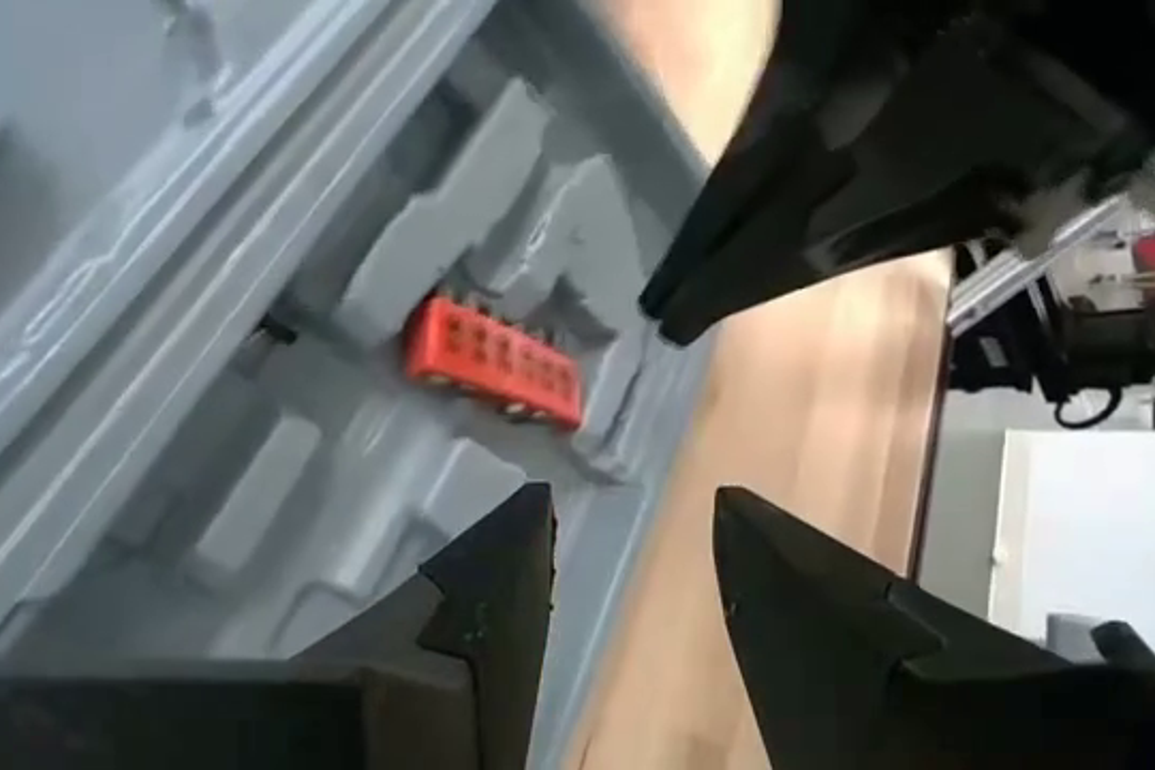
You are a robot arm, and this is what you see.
Question: Jaw opening for the red bit holder seen at x=497, y=366? A rough figure will do.
Answer: 0.02 m

Question: Please tell me the depth of the red bit holder seen at x=497, y=366 as seen from the camera. A rough figure will do.
Answer: 0.17 m

